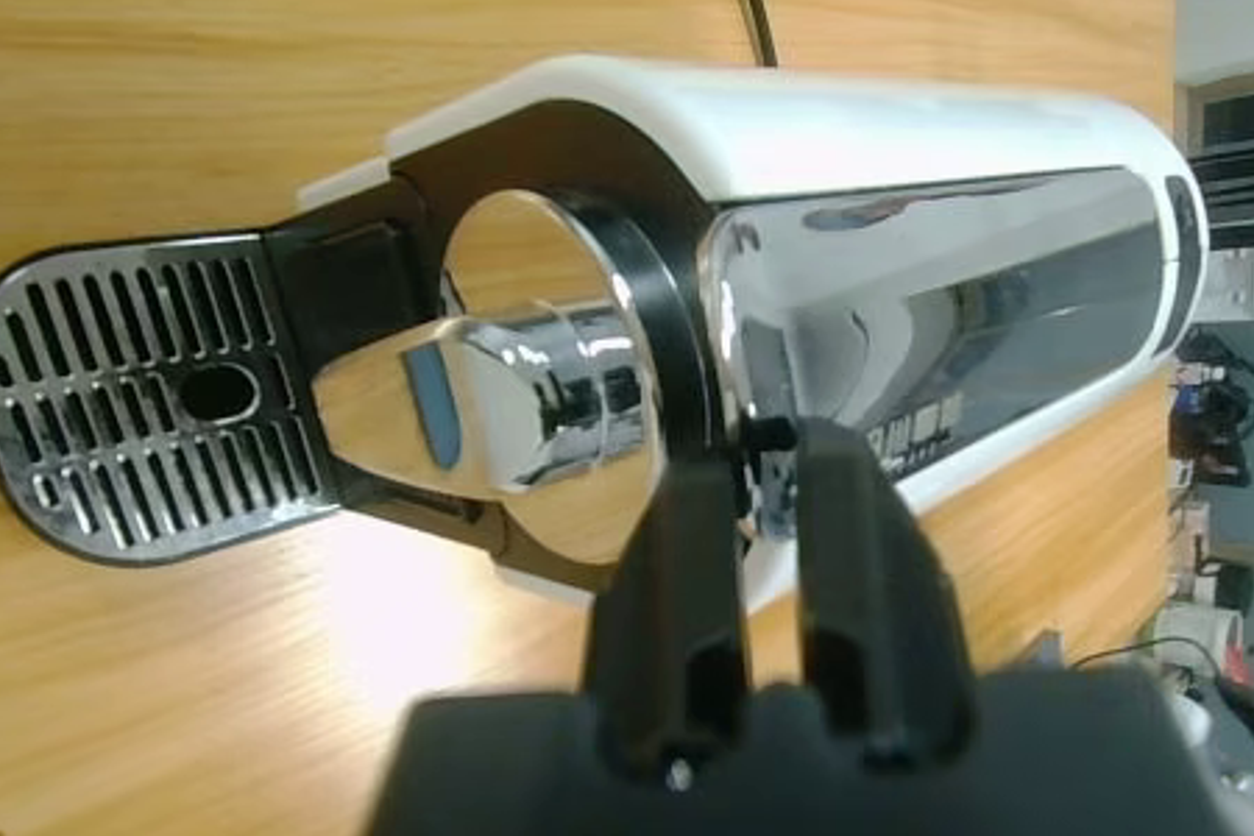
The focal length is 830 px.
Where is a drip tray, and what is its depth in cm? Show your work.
Position in the image: (132, 383)
Endpoints: (93, 249), (185, 556)
Size in the image = √((185 − 93)² + (556 − 249)²) = 320 px
Real size ≈ 8.3 cm
Depth = focal length × real size / size in the image = 830 × 8.3 / 320 = 21.5 cm
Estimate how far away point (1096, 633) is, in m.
0.852
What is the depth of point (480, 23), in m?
0.301
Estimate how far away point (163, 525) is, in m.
0.226
